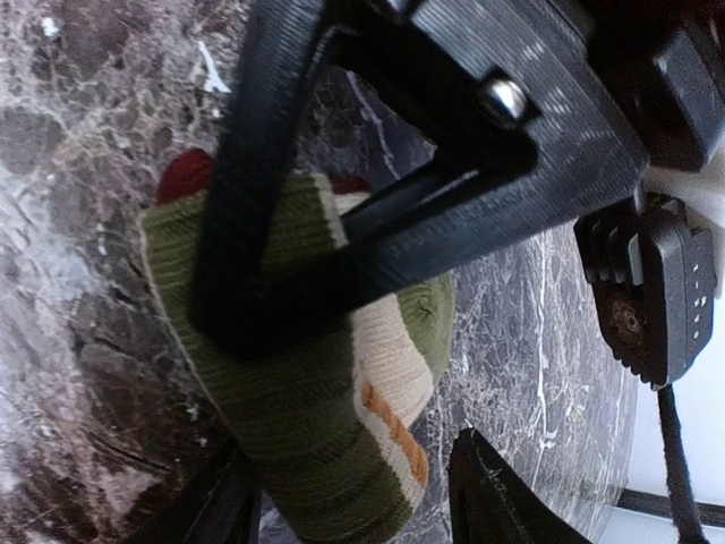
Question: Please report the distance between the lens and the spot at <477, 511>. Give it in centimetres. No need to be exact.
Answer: 7 centimetres

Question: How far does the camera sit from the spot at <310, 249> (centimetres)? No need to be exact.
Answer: 7 centimetres

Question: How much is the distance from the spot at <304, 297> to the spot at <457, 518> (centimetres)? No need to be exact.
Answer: 7 centimetres

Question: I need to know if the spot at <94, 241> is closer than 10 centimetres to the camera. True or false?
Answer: true

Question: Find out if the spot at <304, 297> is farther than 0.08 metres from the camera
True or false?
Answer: false

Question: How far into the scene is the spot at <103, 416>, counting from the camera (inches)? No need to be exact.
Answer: 3 inches

